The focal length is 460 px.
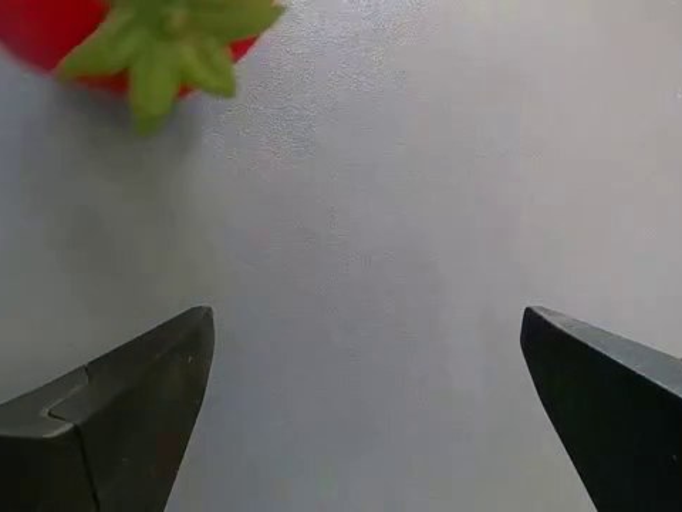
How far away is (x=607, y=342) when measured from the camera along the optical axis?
85 millimetres

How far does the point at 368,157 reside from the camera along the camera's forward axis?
0.15 m

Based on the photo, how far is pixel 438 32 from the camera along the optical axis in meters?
0.17

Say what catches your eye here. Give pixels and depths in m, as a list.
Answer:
- tomato [127,34]: 0.089 m

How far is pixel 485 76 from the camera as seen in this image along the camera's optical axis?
0.17 metres

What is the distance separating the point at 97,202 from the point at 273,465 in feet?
0.28

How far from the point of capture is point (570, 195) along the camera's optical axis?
0.17 meters

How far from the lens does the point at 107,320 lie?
0.12 meters

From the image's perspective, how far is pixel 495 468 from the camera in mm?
137

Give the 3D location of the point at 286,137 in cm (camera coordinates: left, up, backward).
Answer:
(1.7, 3.7, -14.4)

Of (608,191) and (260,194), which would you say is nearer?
(260,194)

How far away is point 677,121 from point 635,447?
0.557 feet

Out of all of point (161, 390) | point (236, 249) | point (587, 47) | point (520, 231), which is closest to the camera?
point (161, 390)

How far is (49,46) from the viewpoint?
93 mm

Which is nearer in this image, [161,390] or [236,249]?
[161,390]

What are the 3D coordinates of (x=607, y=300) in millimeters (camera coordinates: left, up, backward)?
(-94, -16, -160)

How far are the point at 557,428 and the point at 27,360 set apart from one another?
4.93 inches

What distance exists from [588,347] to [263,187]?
0.314 ft
